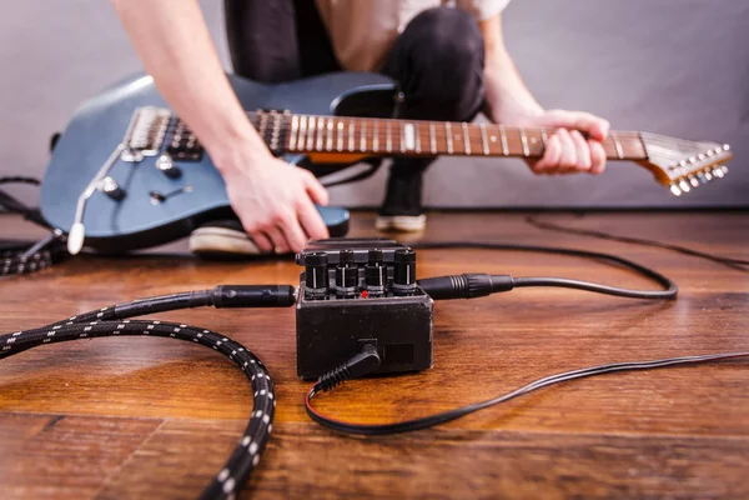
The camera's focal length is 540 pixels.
The surface at <653, 299> has a depth from the camera of 45.4 cm.
Relative to the camera, the electric guitar sits at a depth of 64.8 cm.
The camera is separated from the cable plug connector seen at <465, 285> by 35.7 cm.
The estimated distance from the black jack plug seen at <350, 369> to the surface at <126, 233> is 42.5 cm.
The photo places the black jack plug seen at <350, 369> at a depth of 28.8 cm.
